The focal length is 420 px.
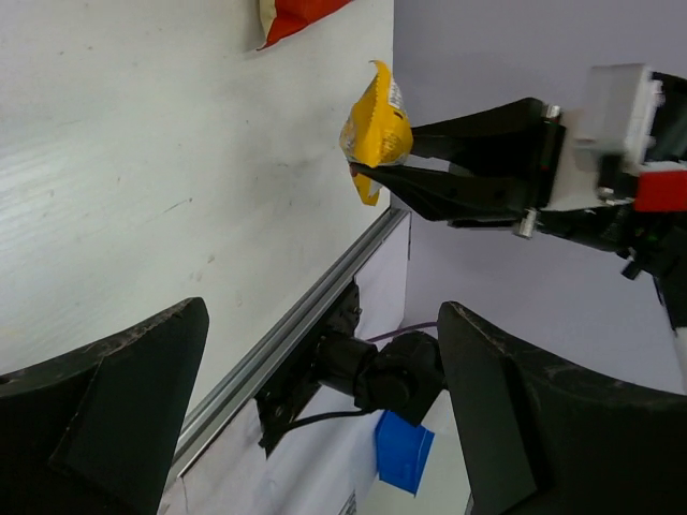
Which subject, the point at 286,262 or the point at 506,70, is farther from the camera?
the point at 506,70

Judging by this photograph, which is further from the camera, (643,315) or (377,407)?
(643,315)

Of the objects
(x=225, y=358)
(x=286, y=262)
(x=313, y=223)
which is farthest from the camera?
(x=313, y=223)

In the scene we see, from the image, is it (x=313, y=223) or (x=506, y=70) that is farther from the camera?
(x=506, y=70)

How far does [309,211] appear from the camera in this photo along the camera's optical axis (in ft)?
1.326

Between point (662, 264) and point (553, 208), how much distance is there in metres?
0.095

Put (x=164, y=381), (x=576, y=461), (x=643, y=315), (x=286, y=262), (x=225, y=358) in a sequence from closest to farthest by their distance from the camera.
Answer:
(x=576, y=461), (x=164, y=381), (x=225, y=358), (x=286, y=262), (x=643, y=315)

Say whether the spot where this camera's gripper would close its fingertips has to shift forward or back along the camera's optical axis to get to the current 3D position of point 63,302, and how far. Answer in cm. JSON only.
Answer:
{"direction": "forward", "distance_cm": 6.1}

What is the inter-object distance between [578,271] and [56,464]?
64.5 centimetres

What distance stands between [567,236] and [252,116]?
24.1cm

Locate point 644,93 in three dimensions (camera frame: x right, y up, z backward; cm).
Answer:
(13.6, 7.4, -18.3)

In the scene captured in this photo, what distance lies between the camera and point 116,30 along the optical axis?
202 mm

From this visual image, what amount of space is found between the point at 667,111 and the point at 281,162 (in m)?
0.264

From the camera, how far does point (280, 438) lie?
1.524 ft

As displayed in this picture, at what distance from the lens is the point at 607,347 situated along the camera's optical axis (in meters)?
0.625

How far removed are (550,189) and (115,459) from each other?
245mm

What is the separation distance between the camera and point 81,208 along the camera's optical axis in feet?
0.679

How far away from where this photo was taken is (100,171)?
8.33 inches

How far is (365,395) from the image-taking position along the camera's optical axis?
1.397 feet

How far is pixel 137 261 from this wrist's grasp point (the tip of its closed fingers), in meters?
0.146

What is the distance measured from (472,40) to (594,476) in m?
0.536

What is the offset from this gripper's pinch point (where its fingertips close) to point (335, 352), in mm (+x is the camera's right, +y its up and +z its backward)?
(5, -81, -307)

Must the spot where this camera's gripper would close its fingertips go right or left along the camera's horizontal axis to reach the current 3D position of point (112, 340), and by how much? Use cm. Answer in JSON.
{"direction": "left", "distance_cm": 4.9}

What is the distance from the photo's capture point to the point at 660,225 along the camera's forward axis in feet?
0.879

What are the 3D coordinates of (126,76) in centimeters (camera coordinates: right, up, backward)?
(-10.6, 9.4, -21.1)

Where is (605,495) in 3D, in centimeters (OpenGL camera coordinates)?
(3.9, -3.4, -6.1)

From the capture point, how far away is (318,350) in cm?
46.6
